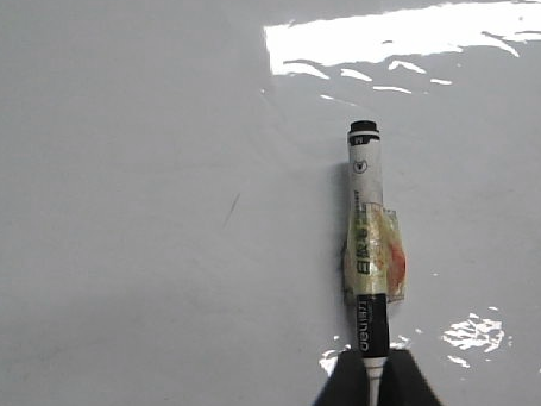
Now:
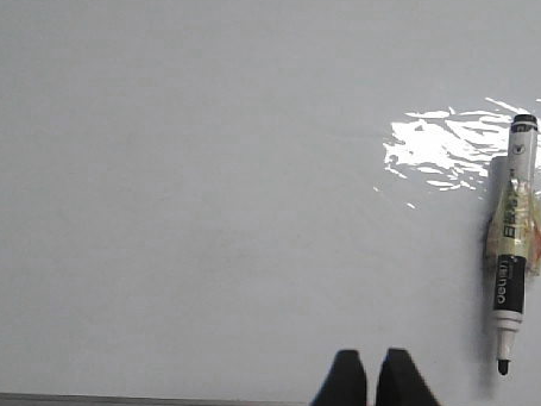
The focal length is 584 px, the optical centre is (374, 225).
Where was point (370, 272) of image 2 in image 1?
[216, 335]
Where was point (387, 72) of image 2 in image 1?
[194, 78]
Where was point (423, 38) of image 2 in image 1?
[232, 27]
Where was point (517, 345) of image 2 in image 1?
hidden
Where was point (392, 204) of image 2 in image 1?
[230, 247]
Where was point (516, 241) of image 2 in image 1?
[372, 276]
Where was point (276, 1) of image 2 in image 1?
[30, 4]
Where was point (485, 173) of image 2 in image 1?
[331, 187]
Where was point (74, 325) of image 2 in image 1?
out of view
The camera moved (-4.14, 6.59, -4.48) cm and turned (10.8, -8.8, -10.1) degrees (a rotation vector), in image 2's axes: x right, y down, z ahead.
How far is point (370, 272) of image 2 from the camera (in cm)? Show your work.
In image 1: (216, 335)
Lens distortion: small
Corrected for the turn = (216, 335) rotated by (-10.8, 8.8, 10.1) degrees = (277, 426)
Disparity in y = 426 - 272 = 154 px
Pixels from centre = 426 - 225 = 201 px
Depth = (focal length * move down - pixels from centre * move ahead) / disparity = (584 * 6.59 - 201 * (-4.48)) / 154 = (3848.56 - (-900.48)) / 154 = 4749.04 / 154 = 30.8 cm
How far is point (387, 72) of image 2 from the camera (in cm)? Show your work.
In image 1: (194, 78)
Lens distortion: small
Corrected for the turn = (194, 78) rotated by (-10.8, 8.8, 10.1) degrees = (309, 174)
Disparity in y = 174 - 72 = 102 px
Pixels from centre = 174 - 225 = -51 px
Depth = (focal length * move down - pixels from centre * move ahead) / disparity = (584 * 6.59 - (-51) * (-4.48)) / 102 = (3848.56 - 228.48) / 102 = 3620.08 / 102 = 35.5 cm
